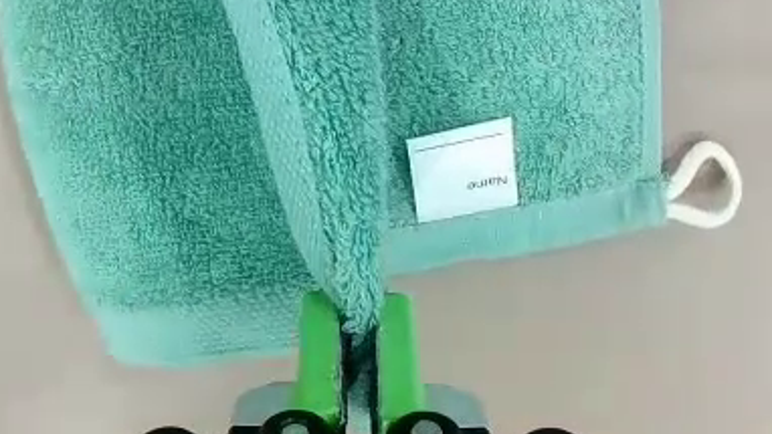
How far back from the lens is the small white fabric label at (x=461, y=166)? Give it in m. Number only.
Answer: 0.214
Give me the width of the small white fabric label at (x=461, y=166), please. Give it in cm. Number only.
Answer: 3.1
